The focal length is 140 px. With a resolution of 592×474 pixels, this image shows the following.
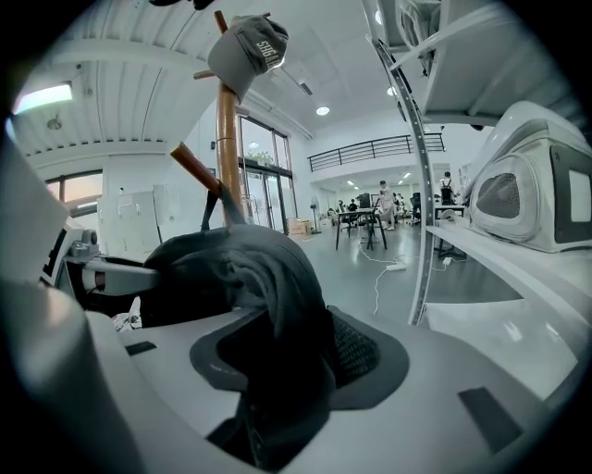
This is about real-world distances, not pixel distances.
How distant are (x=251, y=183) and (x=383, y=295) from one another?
4.239 metres

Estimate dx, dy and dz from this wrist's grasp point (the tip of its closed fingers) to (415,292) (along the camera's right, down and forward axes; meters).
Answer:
(0.490, 0.170, 0.347)

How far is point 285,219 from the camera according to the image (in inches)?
207.34

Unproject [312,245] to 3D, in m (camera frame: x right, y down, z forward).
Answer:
(0.344, 0.199, 3.421)

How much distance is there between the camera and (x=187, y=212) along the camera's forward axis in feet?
7.557

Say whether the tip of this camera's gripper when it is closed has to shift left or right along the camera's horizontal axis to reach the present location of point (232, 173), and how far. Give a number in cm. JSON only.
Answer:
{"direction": "left", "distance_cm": 8.6}

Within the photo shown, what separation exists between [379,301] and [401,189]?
501.2cm

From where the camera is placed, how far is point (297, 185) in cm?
560.1

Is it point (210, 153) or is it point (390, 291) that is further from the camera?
point (210, 153)

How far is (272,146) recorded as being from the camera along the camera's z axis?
477.8cm

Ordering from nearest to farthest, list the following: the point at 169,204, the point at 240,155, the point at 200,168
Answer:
the point at 200,168 → the point at 169,204 → the point at 240,155

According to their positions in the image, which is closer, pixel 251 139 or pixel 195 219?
pixel 195 219

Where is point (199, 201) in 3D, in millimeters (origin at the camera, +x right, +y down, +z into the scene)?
(-2070, -762, 2523)

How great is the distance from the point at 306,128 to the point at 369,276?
6.292 metres

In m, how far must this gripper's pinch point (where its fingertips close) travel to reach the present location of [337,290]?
1.495

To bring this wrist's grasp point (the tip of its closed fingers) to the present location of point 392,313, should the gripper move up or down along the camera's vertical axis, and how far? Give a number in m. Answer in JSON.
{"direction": "down", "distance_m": 0.559}

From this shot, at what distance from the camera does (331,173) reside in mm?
5343

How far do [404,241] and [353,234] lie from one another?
4.801 ft

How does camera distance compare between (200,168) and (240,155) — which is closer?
(200,168)

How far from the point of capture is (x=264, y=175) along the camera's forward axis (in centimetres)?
445.0

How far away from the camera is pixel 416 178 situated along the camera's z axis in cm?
394.9

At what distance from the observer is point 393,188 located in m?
4.454

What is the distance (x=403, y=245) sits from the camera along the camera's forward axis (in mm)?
2295

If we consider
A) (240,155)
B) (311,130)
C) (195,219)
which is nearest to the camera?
(195,219)

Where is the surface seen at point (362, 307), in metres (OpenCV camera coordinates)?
(0.561, 0.616, 1.092)

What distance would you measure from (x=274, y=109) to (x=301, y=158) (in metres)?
2.205

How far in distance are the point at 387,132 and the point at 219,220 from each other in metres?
6.307
